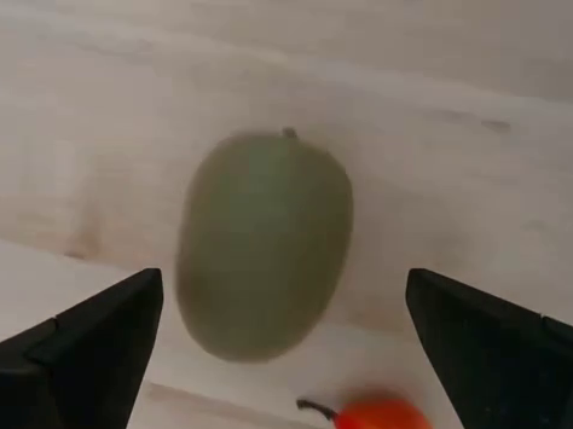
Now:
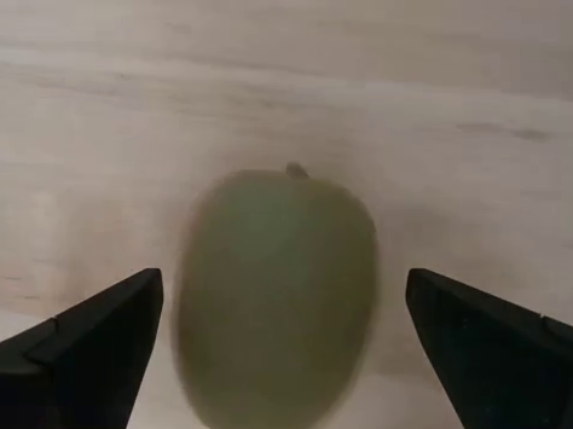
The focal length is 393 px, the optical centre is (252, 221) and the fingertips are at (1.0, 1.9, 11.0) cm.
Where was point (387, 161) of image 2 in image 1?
[369, 136]
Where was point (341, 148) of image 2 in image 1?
[330, 119]
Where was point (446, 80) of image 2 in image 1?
[429, 72]
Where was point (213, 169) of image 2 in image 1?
[219, 133]
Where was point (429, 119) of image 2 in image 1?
[411, 104]
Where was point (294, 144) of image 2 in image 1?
[290, 113]
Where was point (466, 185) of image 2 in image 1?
[437, 166]
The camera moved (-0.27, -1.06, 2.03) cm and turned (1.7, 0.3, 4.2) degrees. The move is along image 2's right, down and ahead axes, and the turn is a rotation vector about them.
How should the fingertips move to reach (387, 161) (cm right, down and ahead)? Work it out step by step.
In image 1: (369, 136)
Lens distortion: small
Without the rotation = (369, 136) rotated by (-1.7, -0.3, -4.2) degrees = (360, 140)
Disparity in x = 360 - 387 = -27 px
Pixels from centre = 360 - 252 = 108 px
Depth = (focal length × move right - pixels from centre × move ahead) / disparity = (393 × (-0.27) - 108 × 2.03) / (-27) = (-106.11 - 219.24) / (-27) = -325.35 / (-27) = 12.1 cm
Right of the camera = (x - centre x) × depth / focal length = (387 - 252) × 12.1 / 393 = 4.2 cm
Down from the camera = (y - centre y) × depth / focal length = (161 - 221) × 12.1 / 393 = -1.8 cm
From the fingertips = (right, down, depth) - fingertips = (4.2, -1.8, 12.1) - (1.0, 1.9, 11.0) = (3.2, -3.7, 1.1) cm
Would the fingertips close on that exact spot? no
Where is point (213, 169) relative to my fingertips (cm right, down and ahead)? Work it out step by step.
In image 1: (219, 133)
Lens distortion: small
Without the rotation = (219, 133) rotated by (-1.7, -0.3, -4.2) degrees = (211, 148)
Disparity in y = 148 - 169 = -21 px
Pixels from centre = 148 - 221 = -73 px
Depth = (focal length × move down - pixels from centre × move ahead) / disparity = (393 × (-1.06) - (-73) × 2.03) / (-21) = (-416.58 - (-148.19)) / (-21) = -268.39 / (-21) = 12.8 cm
Right of the camera = (x - centre x) × depth / focal length = (213 - 252) × 12.8 / 393 = -1.3 cm
Down from the camera = (y - centre y) × depth / focal length = (169 - 221) × 12.8 / 393 = -1.7 cm
From the fingertips = (right, down, depth) - fingertips = (-1.3, -1.7, 12.8) - (1.0, 1.9, 11.0) = (-2.3, -3.6, 1.8) cm
Would the fingertips close on that exact spot? no
